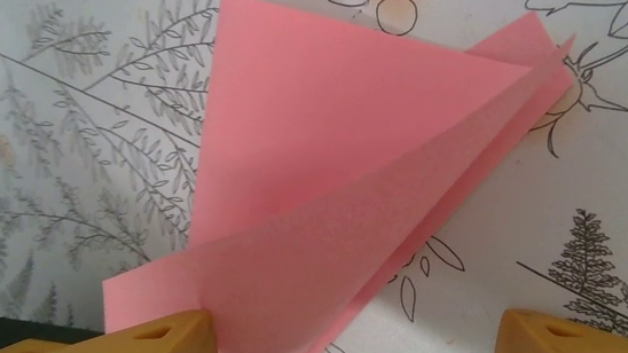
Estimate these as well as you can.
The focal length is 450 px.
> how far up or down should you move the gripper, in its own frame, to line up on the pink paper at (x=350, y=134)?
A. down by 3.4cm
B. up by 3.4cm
B
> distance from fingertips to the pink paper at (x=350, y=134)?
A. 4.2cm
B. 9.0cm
A
